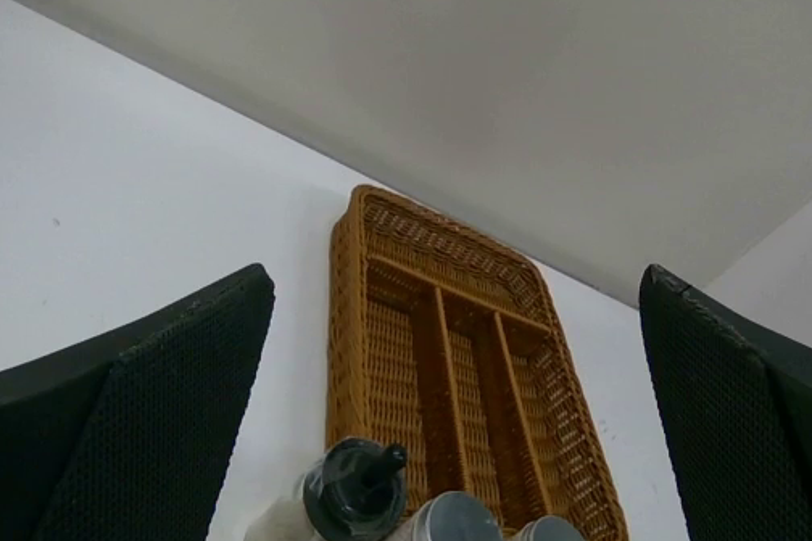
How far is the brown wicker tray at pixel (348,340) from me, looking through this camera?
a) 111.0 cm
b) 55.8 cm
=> b
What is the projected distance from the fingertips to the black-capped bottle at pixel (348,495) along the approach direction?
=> 2.1 cm
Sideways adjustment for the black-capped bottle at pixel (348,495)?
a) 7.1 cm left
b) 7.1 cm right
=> a
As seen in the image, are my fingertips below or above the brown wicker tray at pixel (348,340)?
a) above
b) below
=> a
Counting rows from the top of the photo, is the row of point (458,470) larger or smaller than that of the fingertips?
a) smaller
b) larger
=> b
